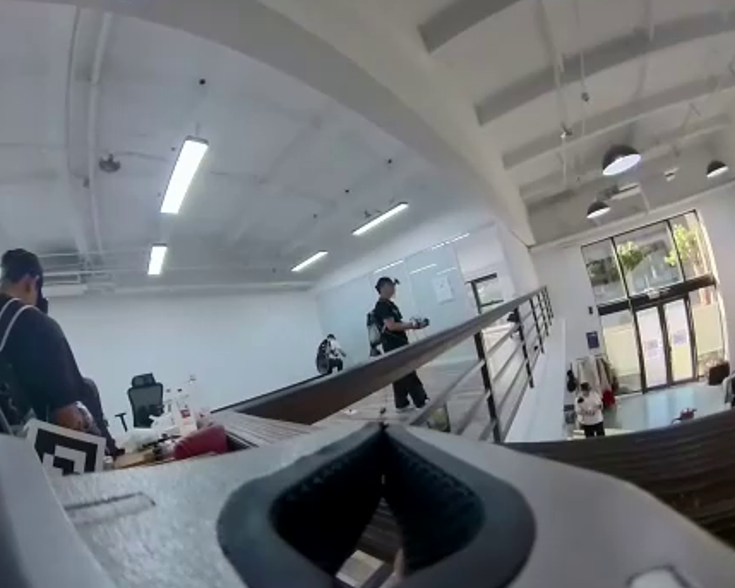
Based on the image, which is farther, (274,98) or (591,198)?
(591,198)

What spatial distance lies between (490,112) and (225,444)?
424.7 cm

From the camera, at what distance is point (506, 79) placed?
8.285 ft

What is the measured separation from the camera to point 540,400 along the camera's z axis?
195.8 cm

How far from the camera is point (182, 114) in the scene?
2085mm

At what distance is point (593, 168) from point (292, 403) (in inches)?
261.11

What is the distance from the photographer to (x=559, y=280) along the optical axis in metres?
5.640

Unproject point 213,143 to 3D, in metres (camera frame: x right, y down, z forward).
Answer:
(-1.868, -1.807, 2.631)

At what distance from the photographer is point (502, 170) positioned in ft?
12.928

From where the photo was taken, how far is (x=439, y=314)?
15.724 ft

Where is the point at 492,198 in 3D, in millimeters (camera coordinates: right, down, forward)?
(1341, -1046, 2521)

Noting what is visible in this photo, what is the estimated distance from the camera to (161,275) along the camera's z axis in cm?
415.7

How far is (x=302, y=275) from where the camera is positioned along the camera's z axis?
6288 millimetres

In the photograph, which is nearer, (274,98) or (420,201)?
(274,98)

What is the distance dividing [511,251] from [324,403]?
444.6 cm

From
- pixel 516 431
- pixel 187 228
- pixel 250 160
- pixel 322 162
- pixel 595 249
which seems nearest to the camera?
pixel 516 431

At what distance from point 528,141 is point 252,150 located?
14.625ft

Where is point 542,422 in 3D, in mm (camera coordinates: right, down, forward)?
(1365, 1015, 1653)

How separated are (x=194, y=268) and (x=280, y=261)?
193.5 centimetres

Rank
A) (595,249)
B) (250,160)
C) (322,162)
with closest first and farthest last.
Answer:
(250,160), (322,162), (595,249)

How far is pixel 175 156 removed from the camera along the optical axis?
259.0cm

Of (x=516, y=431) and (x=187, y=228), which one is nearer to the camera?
(x=516, y=431)

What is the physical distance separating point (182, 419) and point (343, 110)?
11.311ft
